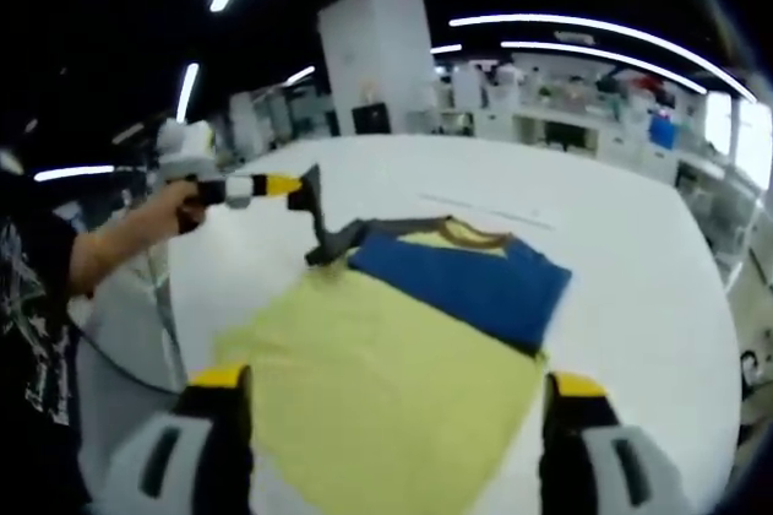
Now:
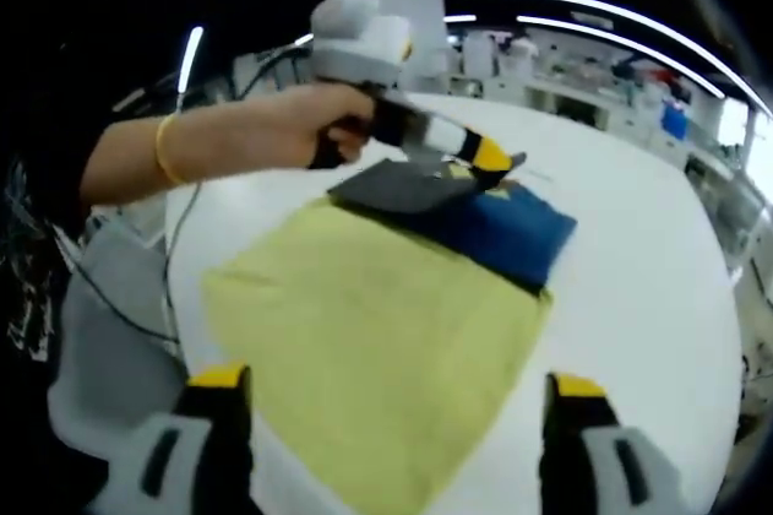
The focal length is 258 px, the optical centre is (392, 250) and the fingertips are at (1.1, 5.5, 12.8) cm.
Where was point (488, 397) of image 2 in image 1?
[487, 458]
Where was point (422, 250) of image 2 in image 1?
[421, 316]
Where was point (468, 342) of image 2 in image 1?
[468, 407]
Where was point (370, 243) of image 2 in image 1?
[372, 309]
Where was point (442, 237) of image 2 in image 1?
[440, 302]
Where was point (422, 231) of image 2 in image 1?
[420, 296]
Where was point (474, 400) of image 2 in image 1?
[474, 459]
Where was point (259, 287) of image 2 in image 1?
[267, 354]
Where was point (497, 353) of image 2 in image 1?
[496, 415]
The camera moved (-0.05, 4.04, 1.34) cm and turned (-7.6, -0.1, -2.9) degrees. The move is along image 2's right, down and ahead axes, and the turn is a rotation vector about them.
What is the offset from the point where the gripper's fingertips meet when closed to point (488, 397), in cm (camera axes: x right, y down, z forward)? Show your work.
In image 1: (487, 458)
Lens distortion: too large to triangulate
Depth ≈ 15.6 cm
Right of the camera ≈ 7.0 cm
Down from the camera ≈ 10.7 cm
From the fingertips = (right, down, depth) - fingertips = (7.0, 10.7, 15.6) - (1.1, 5.5, 12.8) = (5.9, 5.2, 2.8) cm
Between the fingers? no
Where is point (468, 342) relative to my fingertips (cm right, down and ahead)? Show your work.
In image 1: (468, 407)
Lens distortion: too large to triangulate
Depth ≈ 19.2 cm
Right of the camera ≈ 6.1 cm
Down from the camera ≈ 7.4 cm
From the fingertips = (right, down, depth) - fingertips = (6.1, 7.4, 19.2) - (1.1, 5.5, 12.8) = (5.0, 1.9, 6.4) cm
Between the fingers? no
